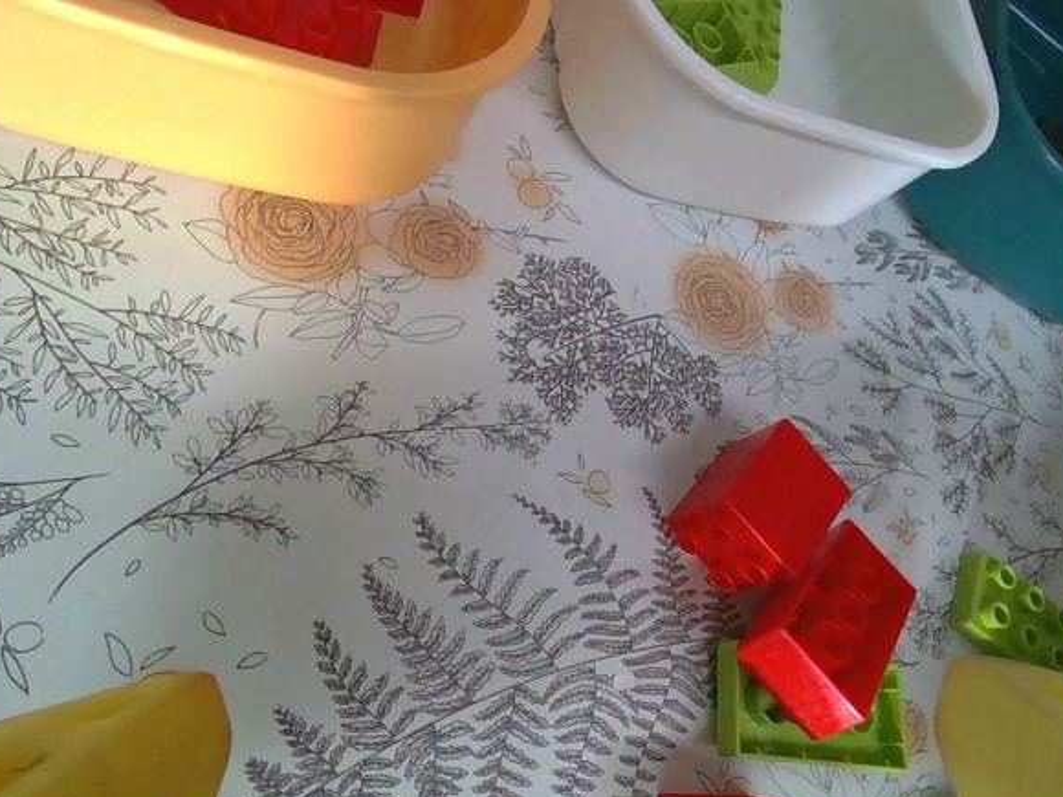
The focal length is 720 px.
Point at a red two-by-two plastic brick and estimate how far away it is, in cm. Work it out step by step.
Pixel: (820, 642)
Endpoints: (783, 585), (883, 678)
Size in the image = √((883 - 783)² + (678 - 585)²) = 137 px
Real size ≈ 3.6 cm
Depth = focal length · real size / size in the image = 720 · 3.6 / 137 = 18.9 cm
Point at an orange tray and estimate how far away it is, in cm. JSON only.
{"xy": [114, 77], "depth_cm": 14.9}
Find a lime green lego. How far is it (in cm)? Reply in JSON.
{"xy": [750, 724], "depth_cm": 20.5}
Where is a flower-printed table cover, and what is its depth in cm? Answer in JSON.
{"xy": [354, 462], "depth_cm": 19.1}
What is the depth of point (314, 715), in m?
0.169
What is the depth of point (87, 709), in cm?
8.1
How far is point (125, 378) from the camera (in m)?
0.174
